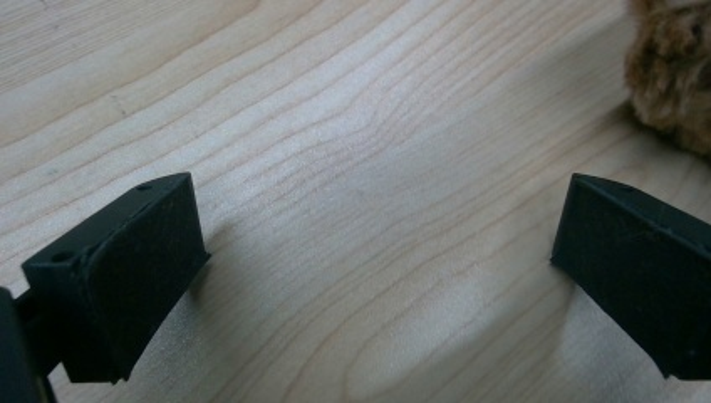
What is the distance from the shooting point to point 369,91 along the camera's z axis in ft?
0.376

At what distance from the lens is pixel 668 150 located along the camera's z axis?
0.109 metres

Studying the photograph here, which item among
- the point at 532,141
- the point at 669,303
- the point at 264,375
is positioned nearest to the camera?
the point at 669,303

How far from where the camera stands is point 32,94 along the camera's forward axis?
112mm

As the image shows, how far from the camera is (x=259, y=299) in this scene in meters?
0.091

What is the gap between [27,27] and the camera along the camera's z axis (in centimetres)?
12.2

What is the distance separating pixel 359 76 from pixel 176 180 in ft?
0.218

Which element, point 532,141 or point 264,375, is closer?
point 264,375

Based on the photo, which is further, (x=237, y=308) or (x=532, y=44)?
(x=532, y=44)

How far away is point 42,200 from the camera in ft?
0.327

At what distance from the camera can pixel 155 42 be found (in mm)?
120

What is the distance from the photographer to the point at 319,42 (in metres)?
0.121

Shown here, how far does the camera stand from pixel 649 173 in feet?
0.348

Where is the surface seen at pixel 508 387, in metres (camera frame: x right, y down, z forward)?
(0.036, 0.043, 0.085)

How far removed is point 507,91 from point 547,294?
6.3 centimetres

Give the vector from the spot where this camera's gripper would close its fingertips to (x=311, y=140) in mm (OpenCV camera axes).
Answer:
(-18, -14, 0)

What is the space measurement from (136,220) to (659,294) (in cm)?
9.2

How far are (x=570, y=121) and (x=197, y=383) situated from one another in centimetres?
12.6

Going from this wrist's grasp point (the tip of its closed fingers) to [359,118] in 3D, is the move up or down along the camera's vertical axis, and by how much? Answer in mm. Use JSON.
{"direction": "up", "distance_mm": 21}

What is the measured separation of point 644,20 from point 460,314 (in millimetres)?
94

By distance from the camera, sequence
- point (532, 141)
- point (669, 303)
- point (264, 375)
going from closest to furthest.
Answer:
1. point (669, 303)
2. point (264, 375)
3. point (532, 141)

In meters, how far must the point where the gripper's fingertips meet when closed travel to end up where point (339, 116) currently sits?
0.024

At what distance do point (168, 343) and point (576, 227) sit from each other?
0.098 m

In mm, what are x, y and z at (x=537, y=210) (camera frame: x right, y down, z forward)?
(51, 2, 101)

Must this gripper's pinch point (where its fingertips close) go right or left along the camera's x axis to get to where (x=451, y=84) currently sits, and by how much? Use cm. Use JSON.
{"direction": "right", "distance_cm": 2.6}

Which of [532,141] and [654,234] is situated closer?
[654,234]

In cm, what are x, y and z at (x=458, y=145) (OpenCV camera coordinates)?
(3.1, -1.7, 10.8)
